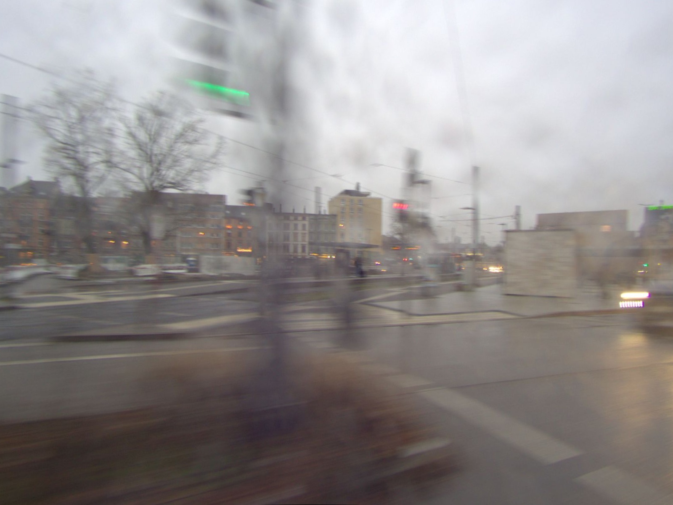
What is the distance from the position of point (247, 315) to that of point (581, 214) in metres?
51.3

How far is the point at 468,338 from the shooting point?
8167 mm

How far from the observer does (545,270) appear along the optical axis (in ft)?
61.4

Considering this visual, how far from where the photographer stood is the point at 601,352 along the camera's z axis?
6.83 meters

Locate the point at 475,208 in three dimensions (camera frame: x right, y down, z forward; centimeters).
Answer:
(838, -260, 2572)

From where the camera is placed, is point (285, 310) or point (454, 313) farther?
point (454, 313)

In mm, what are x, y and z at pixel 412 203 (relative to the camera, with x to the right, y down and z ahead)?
(2023, -1270, 11308)

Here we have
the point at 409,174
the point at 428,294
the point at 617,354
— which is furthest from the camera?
the point at 428,294

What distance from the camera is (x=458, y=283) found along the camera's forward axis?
69.1 ft

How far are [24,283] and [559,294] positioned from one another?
28709 mm

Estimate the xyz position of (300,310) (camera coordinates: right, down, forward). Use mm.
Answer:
(-273, 418, 3081)

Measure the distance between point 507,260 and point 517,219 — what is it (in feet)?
6.07

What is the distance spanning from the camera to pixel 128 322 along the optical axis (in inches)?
351

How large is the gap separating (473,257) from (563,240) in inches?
300

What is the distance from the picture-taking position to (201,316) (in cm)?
1075

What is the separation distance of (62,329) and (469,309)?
10959 millimetres

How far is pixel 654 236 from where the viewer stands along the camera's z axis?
20.6 m

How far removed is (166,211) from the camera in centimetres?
5184

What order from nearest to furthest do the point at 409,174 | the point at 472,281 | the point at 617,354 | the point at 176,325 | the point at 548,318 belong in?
the point at 617,354 < the point at 176,325 < the point at 409,174 < the point at 548,318 < the point at 472,281

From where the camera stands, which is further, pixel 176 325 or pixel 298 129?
pixel 176 325

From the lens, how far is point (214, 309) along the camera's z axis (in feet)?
41.3

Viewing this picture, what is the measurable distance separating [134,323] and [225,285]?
37.6 feet

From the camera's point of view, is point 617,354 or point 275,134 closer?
point 275,134
